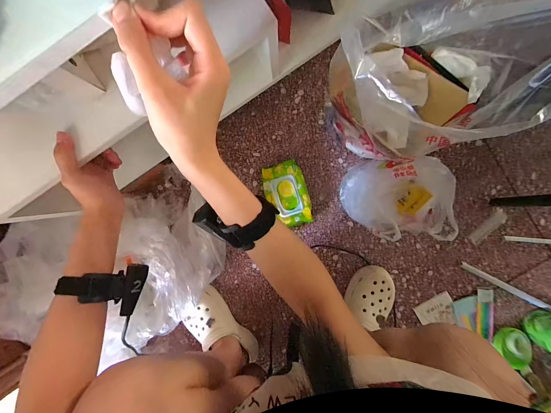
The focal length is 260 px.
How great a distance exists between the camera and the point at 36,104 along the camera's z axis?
31.6cm

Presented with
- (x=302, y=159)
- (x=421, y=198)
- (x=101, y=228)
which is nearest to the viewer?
(x=101, y=228)

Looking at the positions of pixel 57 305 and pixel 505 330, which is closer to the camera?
pixel 57 305

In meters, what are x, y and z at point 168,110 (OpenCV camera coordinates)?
(-0.081, -0.072, 0.194)

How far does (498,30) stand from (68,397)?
25.60 inches

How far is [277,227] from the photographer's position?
0.996 feet

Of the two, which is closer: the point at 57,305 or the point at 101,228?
the point at 57,305

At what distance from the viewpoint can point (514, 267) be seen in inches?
28.78

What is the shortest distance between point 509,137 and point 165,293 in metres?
1.020

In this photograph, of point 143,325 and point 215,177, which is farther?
point 143,325

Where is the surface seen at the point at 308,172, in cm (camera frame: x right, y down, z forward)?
(8.7, -9.0, 68.0)

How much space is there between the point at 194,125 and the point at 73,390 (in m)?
0.322

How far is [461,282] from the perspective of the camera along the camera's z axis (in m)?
0.721

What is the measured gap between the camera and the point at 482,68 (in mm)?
341

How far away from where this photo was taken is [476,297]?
2.364 ft

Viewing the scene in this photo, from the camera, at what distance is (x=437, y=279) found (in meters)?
0.716

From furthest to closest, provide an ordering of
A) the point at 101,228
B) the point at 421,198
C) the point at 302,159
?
1. the point at 302,159
2. the point at 421,198
3. the point at 101,228

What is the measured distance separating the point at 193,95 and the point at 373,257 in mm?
646

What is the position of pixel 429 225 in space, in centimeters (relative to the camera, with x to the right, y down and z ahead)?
(35.8, 4.5, 59.5)

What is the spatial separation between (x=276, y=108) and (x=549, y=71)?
51.0 cm

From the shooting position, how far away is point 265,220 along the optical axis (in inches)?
10.84

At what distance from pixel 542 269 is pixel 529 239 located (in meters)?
0.098

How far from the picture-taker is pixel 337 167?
2.226 feet
